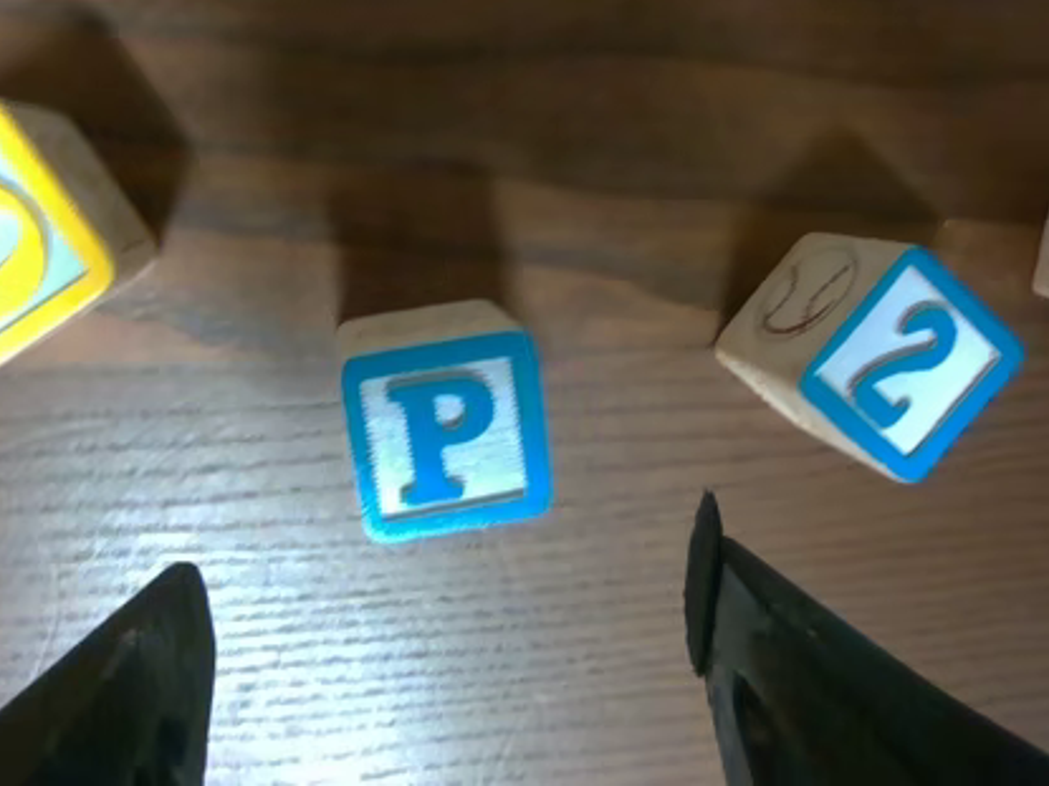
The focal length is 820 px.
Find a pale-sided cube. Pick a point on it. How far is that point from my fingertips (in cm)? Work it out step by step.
Where the fingertips would meet: at (432, 628), depth: about 9.5 cm
Pale-sided cube: at (865, 344), depth: about 12.9 cm
Forward = object depth - fingertip depth = 12.9 - 9.5 = 3.4 cm
Right of the fingertips: about 6.8 cm
Down from the fingertips: about -3.2 cm
Straight-line distance = sqrt(forward^2 + right^2 + down^2) = sqrt(3.4^2 + 6.8^2 + (-3.2)^2) = 8.2 cm
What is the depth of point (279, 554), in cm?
15.5
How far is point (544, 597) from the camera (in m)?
0.164
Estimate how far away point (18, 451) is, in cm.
14.6
